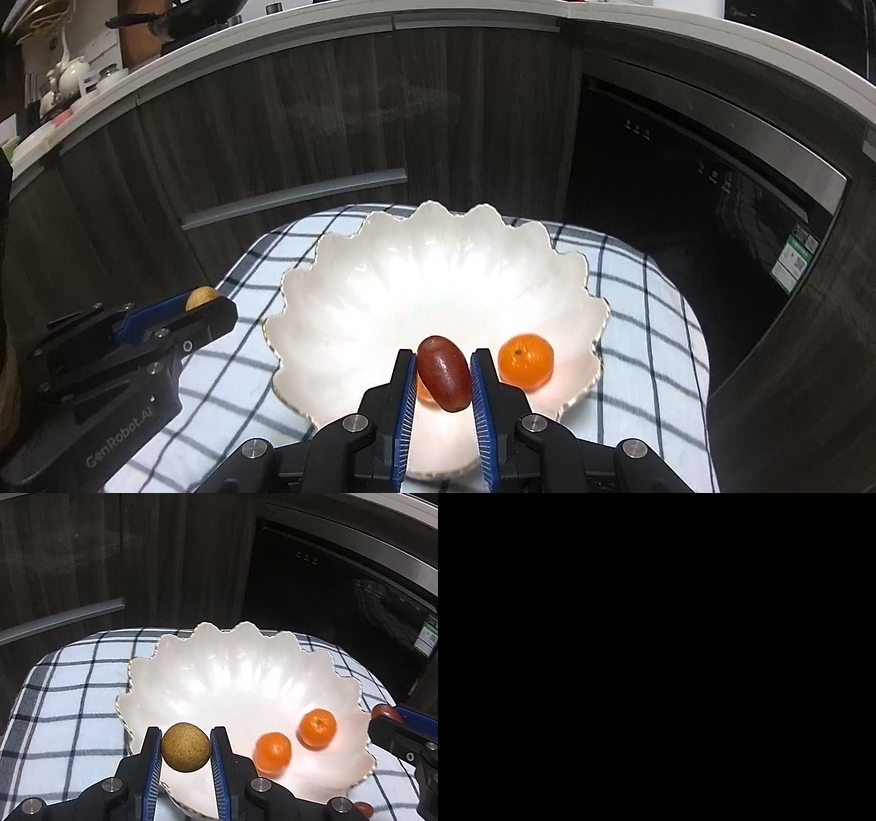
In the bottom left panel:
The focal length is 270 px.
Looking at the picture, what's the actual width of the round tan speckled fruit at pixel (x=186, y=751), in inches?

about 0.9 in

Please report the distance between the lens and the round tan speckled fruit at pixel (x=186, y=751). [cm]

about 10.6 cm

